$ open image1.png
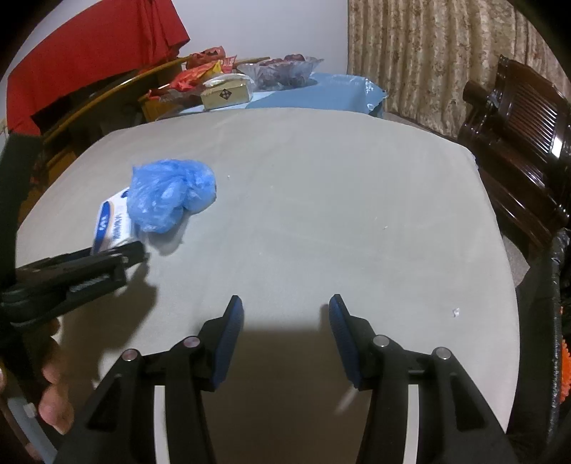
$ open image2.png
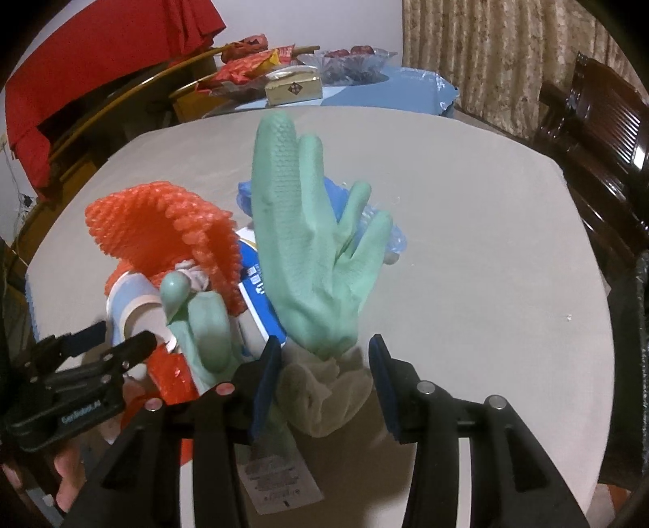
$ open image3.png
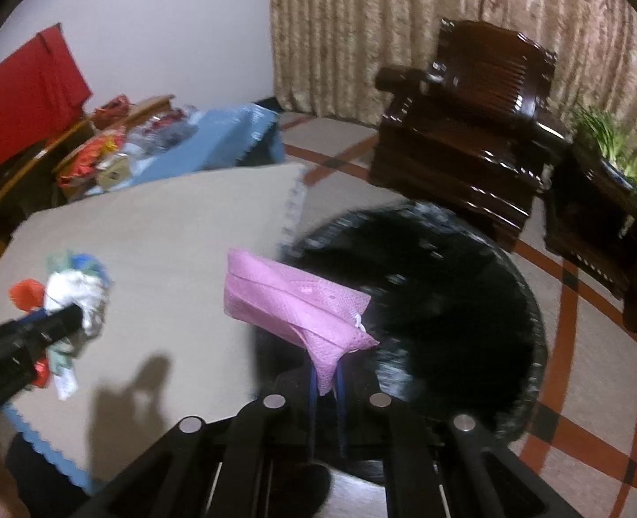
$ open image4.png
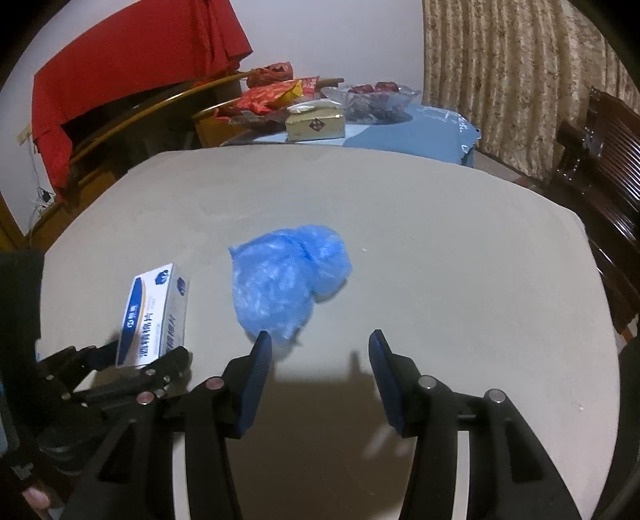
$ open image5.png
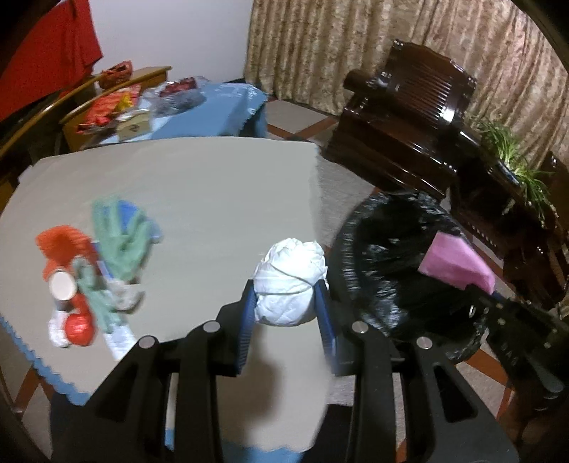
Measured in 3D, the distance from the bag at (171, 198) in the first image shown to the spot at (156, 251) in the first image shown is 6.0 cm.
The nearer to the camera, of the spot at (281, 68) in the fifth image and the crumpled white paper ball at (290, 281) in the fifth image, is the crumpled white paper ball at (290, 281) in the fifth image.
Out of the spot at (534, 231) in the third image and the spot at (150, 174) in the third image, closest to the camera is the spot at (150, 174) in the third image.
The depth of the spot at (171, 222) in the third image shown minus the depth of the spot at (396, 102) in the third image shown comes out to -64.2 cm.
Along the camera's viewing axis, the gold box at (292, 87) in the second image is 40.9 cm out.
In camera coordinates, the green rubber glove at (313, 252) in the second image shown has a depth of 11.5 cm.
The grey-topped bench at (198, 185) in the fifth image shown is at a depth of 40.6 cm.
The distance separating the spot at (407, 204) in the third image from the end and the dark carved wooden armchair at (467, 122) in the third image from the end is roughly 136.8 cm.
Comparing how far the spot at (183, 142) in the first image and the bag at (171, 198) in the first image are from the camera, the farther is the spot at (183, 142) in the first image.
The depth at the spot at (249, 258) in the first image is 16.9 cm.
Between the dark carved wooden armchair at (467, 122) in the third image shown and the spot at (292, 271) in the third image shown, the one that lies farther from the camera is the dark carved wooden armchair at (467, 122) in the third image shown.
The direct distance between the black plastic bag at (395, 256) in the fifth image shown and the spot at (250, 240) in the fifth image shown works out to 32.7 cm.
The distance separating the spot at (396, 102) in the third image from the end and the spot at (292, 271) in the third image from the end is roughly 128.7 cm.
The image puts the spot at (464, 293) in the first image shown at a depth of 12.8 cm.
